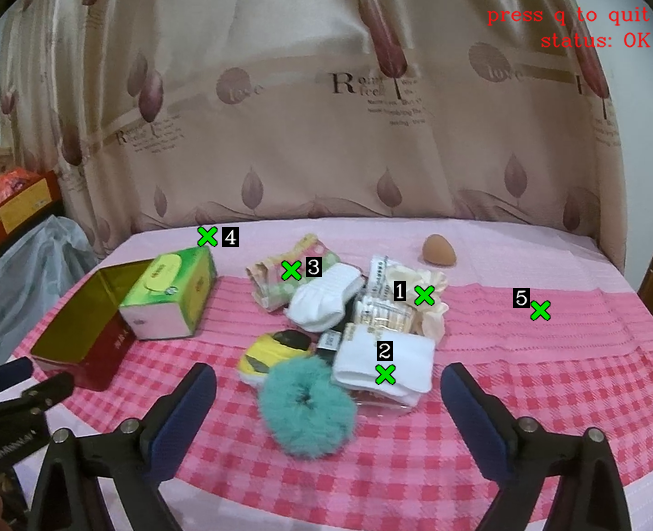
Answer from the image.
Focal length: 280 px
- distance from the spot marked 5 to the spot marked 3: 327 mm
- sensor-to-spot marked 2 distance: 198 mm
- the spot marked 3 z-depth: 352 mm
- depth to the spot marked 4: 568 mm
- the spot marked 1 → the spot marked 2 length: 97 mm
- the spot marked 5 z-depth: 281 mm
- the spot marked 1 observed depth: 261 mm
